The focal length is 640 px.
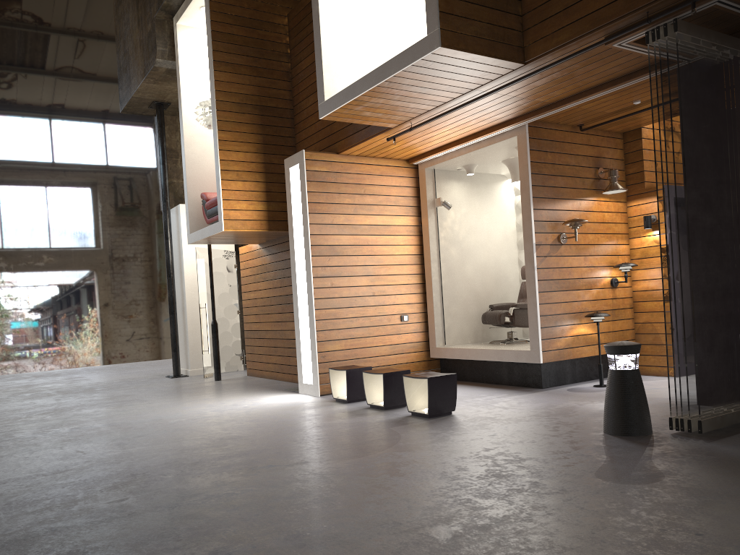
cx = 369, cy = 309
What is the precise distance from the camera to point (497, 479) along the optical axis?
3833 mm

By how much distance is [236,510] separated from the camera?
355 centimetres

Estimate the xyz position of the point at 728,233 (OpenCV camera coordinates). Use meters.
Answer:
(2.72, -0.57, 4.85)

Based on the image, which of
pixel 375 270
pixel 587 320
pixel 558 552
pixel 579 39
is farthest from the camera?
pixel 375 270

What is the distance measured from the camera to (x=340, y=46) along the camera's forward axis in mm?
6657

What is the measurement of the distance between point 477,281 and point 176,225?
6097 mm

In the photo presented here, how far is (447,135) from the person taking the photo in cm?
765

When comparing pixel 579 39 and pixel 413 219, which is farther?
pixel 413 219

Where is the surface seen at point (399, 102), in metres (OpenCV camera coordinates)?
(0.29, -2.03, 6.27)

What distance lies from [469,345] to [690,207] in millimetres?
4502

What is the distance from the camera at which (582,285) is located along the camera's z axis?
760 centimetres

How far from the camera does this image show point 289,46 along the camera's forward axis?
30.2 ft

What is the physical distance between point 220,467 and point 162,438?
1533mm

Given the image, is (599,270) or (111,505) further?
(599,270)

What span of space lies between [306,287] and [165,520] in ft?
16.0

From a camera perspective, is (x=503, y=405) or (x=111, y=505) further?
(x=503, y=405)

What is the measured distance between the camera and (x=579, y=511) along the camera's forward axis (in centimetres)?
318

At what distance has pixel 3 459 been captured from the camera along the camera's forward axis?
5.33 metres

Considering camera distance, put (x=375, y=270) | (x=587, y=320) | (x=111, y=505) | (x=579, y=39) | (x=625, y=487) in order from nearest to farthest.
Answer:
(x=625, y=487)
(x=111, y=505)
(x=579, y=39)
(x=587, y=320)
(x=375, y=270)

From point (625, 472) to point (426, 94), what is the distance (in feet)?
12.8

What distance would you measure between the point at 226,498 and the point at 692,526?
8.15ft

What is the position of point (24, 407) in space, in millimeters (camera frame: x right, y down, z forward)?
(-4718, 1343, 8733)

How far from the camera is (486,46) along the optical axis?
17.2 feet
